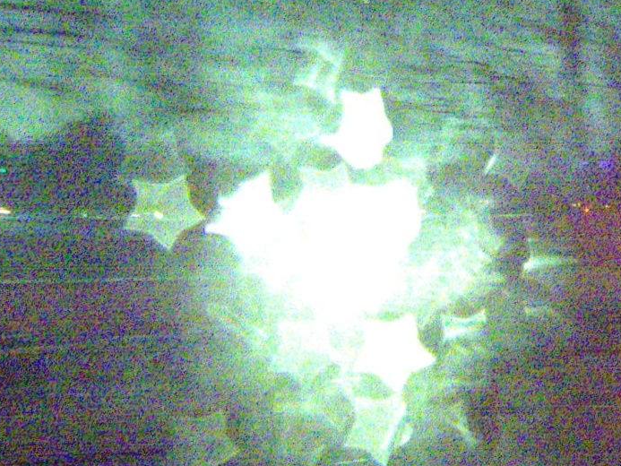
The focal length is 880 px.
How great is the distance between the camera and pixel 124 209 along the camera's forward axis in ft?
36.5

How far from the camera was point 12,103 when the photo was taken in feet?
40.6

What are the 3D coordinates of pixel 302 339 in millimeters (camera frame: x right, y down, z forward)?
(-24, 440, 3895)

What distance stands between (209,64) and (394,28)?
9.55 ft

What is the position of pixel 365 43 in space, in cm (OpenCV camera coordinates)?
(55, -178, 860)

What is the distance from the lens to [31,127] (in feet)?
35.5

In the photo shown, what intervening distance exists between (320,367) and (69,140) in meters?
9.10

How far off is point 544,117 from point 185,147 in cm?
387

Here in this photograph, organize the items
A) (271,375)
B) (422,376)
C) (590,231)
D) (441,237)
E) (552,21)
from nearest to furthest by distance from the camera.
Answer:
(552,21)
(441,237)
(422,376)
(271,375)
(590,231)

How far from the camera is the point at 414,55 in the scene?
8.02m

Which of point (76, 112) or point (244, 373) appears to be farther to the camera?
point (244, 373)

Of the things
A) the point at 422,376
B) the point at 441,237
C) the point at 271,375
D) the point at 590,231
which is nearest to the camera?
the point at 441,237

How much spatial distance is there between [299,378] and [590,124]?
7363mm

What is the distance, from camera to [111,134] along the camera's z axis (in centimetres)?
1080

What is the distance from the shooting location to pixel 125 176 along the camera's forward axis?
36.3 ft

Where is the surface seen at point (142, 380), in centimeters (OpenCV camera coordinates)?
(-325, 281, 1833)

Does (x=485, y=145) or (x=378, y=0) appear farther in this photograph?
(x=485, y=145)

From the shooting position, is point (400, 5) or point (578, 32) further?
point (578, 32)

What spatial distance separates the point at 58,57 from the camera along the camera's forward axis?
1154cm

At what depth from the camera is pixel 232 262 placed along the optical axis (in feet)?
12.1

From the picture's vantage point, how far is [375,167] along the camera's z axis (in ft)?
58.2

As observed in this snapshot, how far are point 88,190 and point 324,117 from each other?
6.45 m

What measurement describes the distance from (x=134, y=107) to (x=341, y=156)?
4.46 meters
